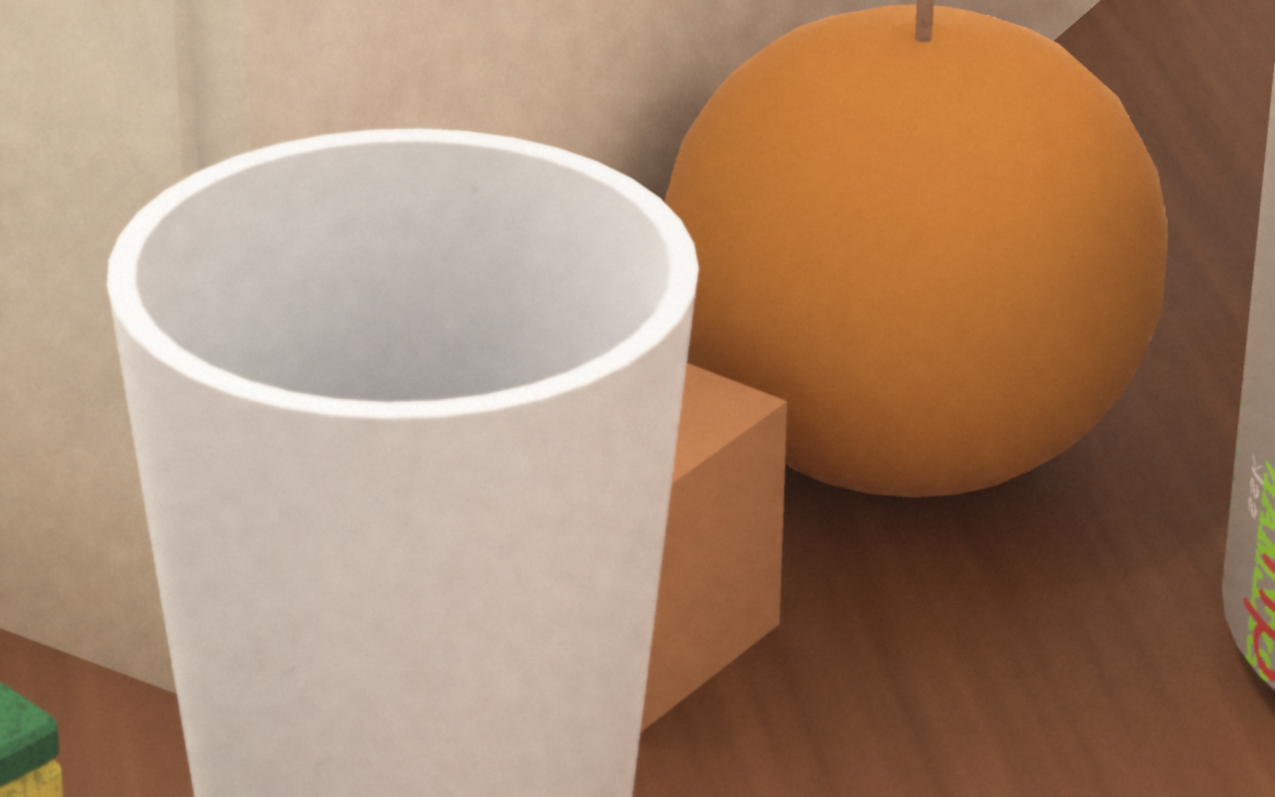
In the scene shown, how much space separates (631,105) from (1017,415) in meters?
0.078

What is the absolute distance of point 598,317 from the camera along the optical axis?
493 mm

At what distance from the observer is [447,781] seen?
1.545 ft

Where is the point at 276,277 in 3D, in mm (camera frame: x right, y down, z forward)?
(-43, -15, 496)

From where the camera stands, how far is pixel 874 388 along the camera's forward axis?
0.595 m

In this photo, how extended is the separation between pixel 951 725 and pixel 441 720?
0.438ft

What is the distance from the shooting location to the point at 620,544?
46.6 cm

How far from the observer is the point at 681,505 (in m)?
0.568

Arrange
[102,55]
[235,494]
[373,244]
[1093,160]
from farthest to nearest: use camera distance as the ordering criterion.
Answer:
[1093,160] → [102,55] → [373,244] → [235,494]

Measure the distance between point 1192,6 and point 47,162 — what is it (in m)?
0.298

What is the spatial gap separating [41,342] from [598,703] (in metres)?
0.126

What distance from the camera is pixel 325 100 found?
0.549 meters

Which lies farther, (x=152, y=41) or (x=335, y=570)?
(x=152, y=41)

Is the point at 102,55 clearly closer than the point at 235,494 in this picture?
No

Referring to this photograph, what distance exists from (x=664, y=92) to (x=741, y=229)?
44mm

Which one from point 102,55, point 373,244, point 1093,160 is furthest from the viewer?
point 1093,160

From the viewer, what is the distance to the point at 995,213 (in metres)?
0.589

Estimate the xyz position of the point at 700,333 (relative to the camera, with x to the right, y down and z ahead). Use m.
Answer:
(0.009, -0.010, 0.610)

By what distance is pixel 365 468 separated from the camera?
44.4 centimetres

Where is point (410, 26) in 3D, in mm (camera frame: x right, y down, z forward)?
(-31, -51, 563)

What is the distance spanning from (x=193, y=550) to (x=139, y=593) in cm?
11.9

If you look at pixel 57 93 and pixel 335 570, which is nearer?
pixel 335 570

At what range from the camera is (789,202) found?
59.4cm
